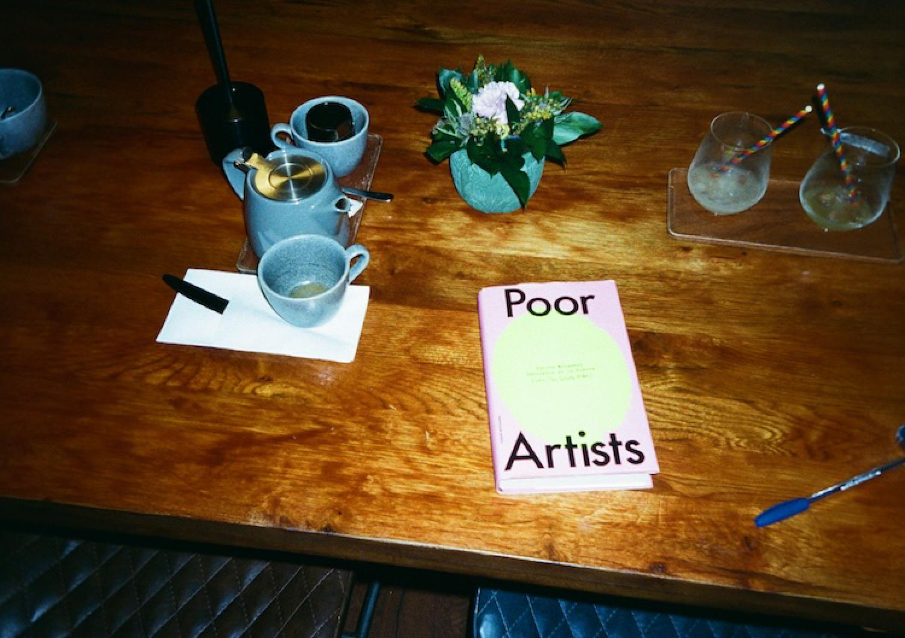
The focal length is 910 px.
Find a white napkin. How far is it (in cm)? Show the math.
Pixel: (262, 321)
Edges: (169, 311), (359, 333)
Apparent span = sqrt((359 - 169)^2 + (333 - 311)^2) = 191 px
Actual span ≈ 19.5 cm
Depth = focal length * actual span / apparent span = 910 * 19.5 / 191 = 92.9 cm
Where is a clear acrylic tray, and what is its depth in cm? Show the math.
Pixel: (349, 182)
Edges: (239, 271), (382, 148)
Apparent span = sqrt((382 - 239)^2 + (271 - 148)^2) = 189 px
Actual span ≈ 21.8 cm
Depth = focal length * actual span / apparent span = 910 * 21.8 / 189 = 105.0 cm
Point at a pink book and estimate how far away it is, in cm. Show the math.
Pixel: (563, 390)
Edges: (532, 283), (590, 489)
Apparent span = sqrt((590 - 532)^2 + (489 - 283)^2) = 214 px
Actual span ≈ 20.7 cm
Depth = focal length * actual span / apparent span = 910 * 20.7 / 214 = 88.0 cm
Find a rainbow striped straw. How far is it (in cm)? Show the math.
Pixel: (836, 141)
Edges: (819, 84), (854, 200)
Apparent span = sqrt((854 - 819)^2 + (200 - 84)^2) = 121 px
Actual span ≈ 12.5 cm
Depth = focal length * actual span / apparent span = 910 * 12.5 / 121 = 94.0 cm
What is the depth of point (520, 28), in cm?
120.9
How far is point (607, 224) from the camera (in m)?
1.006
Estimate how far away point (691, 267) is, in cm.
97.3
